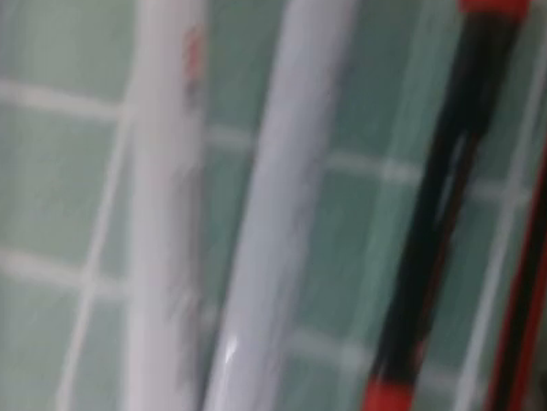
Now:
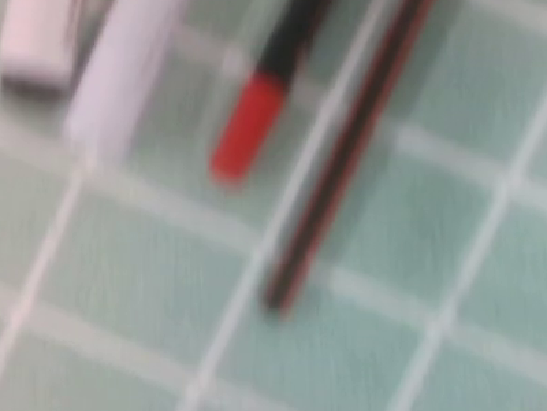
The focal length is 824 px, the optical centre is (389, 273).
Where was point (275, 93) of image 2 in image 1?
[401, 397]
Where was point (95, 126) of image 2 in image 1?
out of view
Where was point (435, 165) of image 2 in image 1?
out of view
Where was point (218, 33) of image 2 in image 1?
[333, 337]
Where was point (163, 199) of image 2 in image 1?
out of view
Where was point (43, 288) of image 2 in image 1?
out of view
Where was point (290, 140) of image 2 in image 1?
out of view
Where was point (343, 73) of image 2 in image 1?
[476, 354]
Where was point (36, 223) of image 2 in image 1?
out of view
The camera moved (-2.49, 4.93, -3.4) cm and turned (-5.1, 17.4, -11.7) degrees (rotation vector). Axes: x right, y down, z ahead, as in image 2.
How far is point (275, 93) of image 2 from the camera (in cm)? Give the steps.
Same point in image 1: (401, 397)
Lens distortion: small
Without the rotation = (401, 397) rotated by (5.1, -17.4, 11.7) degrees = (127, 300)
Disparity in y = 300 - 93 = 207 px
Pixels from centre = 300 - 273 = 27 px
Depth = (focal length * move down - pixels from centre * move ahead) / disparity = (824 * 4.93 - 27 * (-3.4)) / 207 = (4062.32 - (-91.8)) / 207 = 4154.12 / 207 = 20.1 cm
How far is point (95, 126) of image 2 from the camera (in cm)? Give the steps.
Same point in image 1: out of view, so can't triangulate
Depth by eye ~ 19.7 cm
